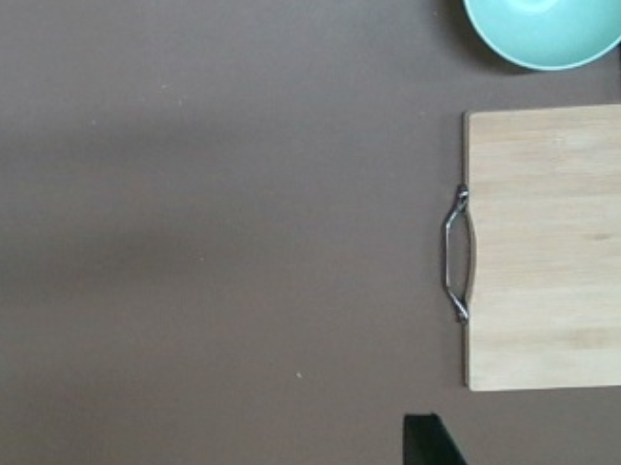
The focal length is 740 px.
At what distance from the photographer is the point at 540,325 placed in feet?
2.080

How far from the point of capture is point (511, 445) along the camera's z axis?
67.2cm

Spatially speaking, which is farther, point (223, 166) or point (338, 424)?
point (338, 424)

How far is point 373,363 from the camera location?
0.646 metres

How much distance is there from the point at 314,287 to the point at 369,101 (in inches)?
6.33

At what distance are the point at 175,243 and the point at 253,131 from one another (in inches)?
4.49

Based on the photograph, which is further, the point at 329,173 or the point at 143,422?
the point at 143,422

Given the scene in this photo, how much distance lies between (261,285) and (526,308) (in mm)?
219

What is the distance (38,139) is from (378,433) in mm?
383

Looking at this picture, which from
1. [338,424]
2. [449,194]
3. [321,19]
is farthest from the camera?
[338,424]

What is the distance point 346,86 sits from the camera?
1.911 feet

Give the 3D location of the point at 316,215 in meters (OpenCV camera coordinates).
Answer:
(0.004, -0.015, 0.609)

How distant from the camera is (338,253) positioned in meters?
0.619

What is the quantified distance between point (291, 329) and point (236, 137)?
0.170 m

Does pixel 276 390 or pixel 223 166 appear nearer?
pixel 223 166

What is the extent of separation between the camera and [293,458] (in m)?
0.665

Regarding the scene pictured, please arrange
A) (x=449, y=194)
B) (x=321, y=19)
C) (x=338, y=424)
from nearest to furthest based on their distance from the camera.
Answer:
(x=321, y=19)
(x=449, y=194)
(x=338, y=424)

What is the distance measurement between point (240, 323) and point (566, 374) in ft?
0.902

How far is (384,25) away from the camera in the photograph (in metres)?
0.571

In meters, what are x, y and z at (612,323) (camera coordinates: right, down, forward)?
(0.246, 0.073, 0.637)

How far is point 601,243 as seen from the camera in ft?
2.027

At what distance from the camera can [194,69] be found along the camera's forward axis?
571 millimetres

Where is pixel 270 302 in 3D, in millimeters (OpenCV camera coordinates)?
(-35, 58, 626)
